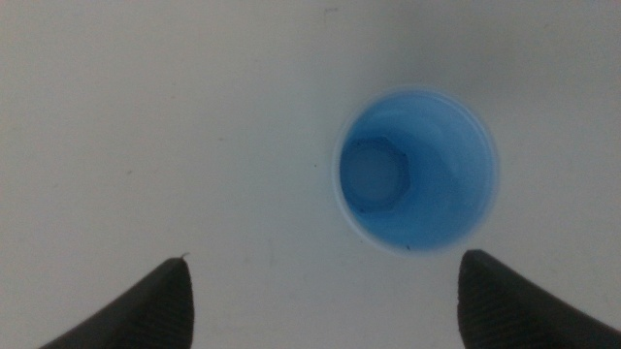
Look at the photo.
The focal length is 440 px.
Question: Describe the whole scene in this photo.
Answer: A blue cup is seen from above, with a darker blue shape visible inside it. Around it is a plain, pale greyish surface with a few small specks. Two dark gripper fingertips reach in from the bottom edge of the view.

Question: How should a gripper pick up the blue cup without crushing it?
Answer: Close the fingers gently on the cup's wall or rim, using only enough force to lift it.

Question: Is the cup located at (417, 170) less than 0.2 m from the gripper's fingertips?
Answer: yep

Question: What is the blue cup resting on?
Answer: On a pale greyish surface

